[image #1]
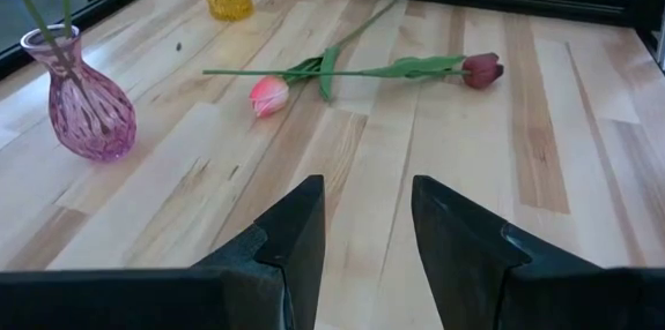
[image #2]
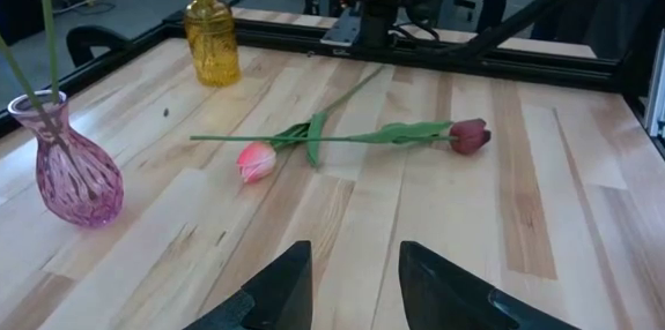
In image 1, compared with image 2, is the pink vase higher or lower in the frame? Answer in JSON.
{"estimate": "higher"}
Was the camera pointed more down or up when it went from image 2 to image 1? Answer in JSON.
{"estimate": "down"}
